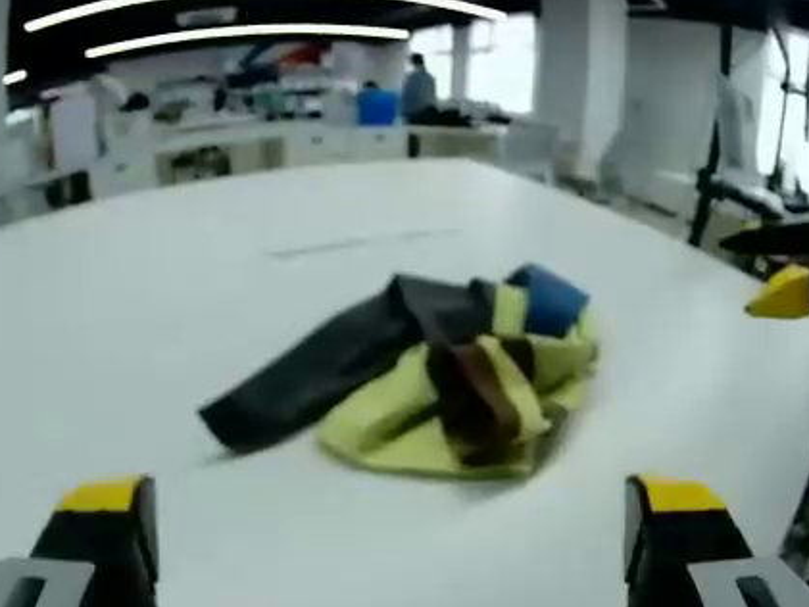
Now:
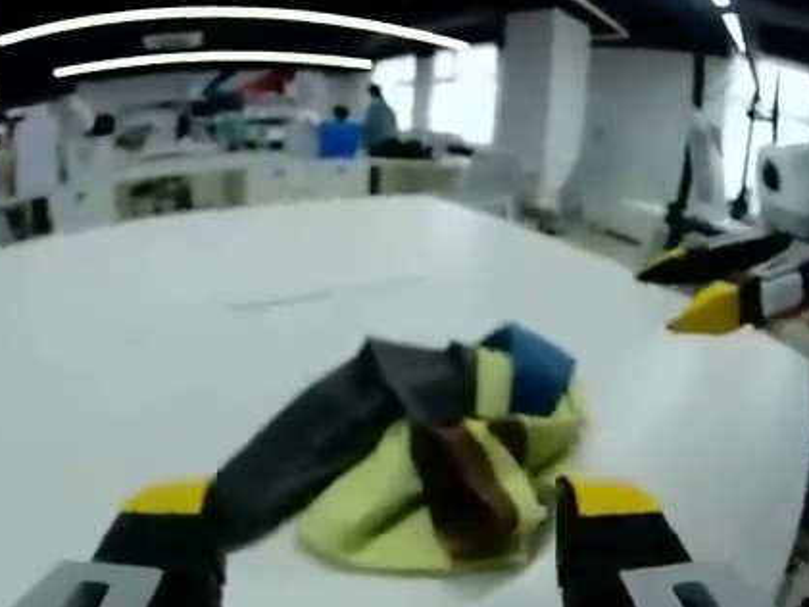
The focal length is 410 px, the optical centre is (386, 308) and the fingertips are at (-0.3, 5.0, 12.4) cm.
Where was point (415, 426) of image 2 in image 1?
[433, 346]
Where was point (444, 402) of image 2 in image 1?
[463, 326]
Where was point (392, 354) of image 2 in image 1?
[417, 288]
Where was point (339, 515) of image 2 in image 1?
[357, 421]
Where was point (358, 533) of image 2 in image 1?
[374, 436]
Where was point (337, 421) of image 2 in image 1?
[361, 342]
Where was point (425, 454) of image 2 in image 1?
[441, 370]
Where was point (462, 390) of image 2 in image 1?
[480, 318]
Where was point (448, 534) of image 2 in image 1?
[458, 441]
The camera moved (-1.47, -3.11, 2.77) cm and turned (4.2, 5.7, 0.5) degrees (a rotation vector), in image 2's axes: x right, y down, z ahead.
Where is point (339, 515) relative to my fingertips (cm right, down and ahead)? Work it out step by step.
In image 1: (357, 421)
Lens distortion: too large to triangulate
Depth ≈ 21.1 cm
Right of the camera ≈ -2.7 cm
Down from the camera ≈ 11.8 cm
From the fingertips = (right, down, depth) − fingertips = (-2.7, 11.8, 21.1) − (-0.3, 5.0, 12.4) = (-2.4, 6.8, 8.7) cm
Between the fingers? no
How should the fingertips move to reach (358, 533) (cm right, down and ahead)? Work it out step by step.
In image 1: (374, 436)
Lens distortion: too large to triangulate
Depth ≈ 20.4 cm
Right of the camera ≈ -1.6 cm
Down from the camera ≈ 12.5 cm
From the fingertips = (right, down, depth) − fingertips = (-1.6, 12.5, 20.4) − (-0.3, 5.0, 12.4) = (-1.3, 7.5, 8.0) cm
Between the fingers? no
